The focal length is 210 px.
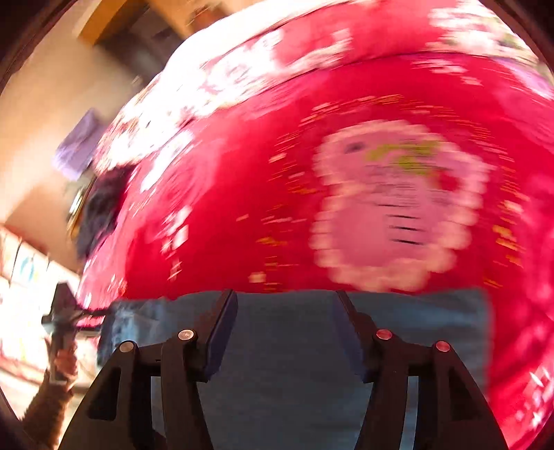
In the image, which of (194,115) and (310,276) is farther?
(194,115)

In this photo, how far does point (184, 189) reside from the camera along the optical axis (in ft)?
1.492

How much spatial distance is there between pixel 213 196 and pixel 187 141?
1.158ft

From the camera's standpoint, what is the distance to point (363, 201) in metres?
0.245

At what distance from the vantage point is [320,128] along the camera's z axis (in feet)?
1.106

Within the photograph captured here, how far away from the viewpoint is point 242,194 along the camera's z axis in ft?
1.143

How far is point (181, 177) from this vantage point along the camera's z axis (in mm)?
492

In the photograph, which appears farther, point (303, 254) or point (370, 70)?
point (370, 70)

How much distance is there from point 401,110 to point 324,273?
0.305 m

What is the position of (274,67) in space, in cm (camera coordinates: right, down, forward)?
(-1.9, -45.2, 43.2)

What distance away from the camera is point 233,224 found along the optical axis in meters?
0.328

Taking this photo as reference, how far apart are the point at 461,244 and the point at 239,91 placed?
640mm

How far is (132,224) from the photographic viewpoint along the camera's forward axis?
1.819 ft

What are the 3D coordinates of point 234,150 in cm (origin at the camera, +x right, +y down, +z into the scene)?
(-9.9, -18.8, 42.4)

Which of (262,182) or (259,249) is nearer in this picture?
(259,249)

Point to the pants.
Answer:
(287,346)

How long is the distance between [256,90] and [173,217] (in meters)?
0.423

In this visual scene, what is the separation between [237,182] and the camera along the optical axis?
36.9 centimetres
